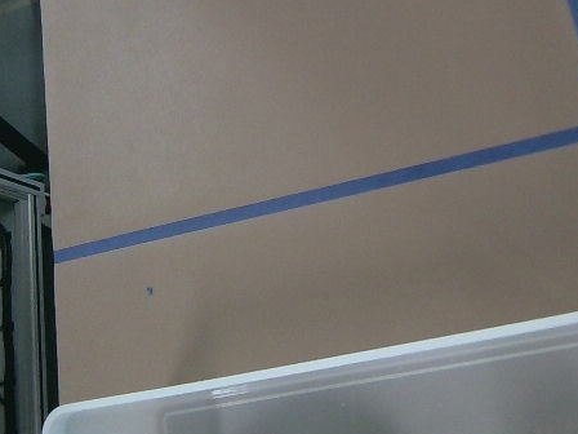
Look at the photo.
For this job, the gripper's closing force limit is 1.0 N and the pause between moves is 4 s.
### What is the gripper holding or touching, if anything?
Nothing that can be seen

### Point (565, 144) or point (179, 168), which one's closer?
point (565, 144)

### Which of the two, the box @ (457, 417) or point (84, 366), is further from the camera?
point (84, 366)

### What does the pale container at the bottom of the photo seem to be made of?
It seems to be made of plastic.

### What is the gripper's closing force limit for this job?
The closing force limit is 1.0 N.

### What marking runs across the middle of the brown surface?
A straight blue stripe runs across it at a slant.

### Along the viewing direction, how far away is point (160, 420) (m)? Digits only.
0.409

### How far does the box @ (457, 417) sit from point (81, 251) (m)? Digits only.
0.286

